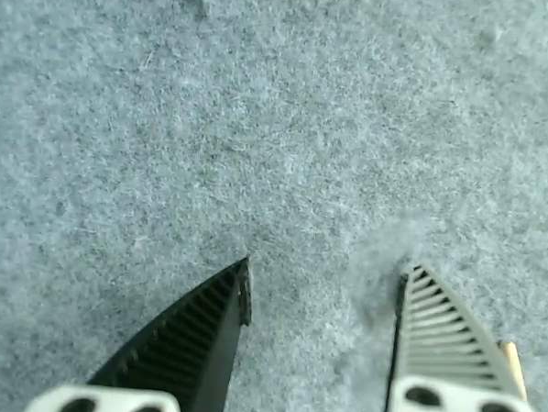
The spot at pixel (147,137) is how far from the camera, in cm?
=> about 14.8 cm
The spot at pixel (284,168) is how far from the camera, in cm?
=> about 15.3 cm
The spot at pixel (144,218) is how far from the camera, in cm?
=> about 15.1 cm
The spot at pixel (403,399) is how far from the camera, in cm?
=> about 7.0 cm
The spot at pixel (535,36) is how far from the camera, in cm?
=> about 15.5 cm
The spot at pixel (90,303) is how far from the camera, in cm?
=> about 15.3 cm
